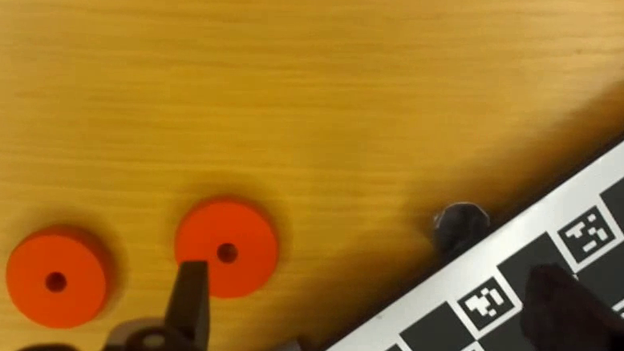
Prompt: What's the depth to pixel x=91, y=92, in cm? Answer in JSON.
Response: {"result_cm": 19.7}

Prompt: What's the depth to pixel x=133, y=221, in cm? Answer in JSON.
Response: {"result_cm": 20.7}

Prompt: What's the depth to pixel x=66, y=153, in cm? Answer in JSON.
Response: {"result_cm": 20.0}

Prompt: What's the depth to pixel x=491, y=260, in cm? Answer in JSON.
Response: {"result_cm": 20.2}

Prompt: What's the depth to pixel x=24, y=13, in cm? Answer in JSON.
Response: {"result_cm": 19.0}

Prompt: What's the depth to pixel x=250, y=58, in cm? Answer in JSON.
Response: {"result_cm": 20.1}

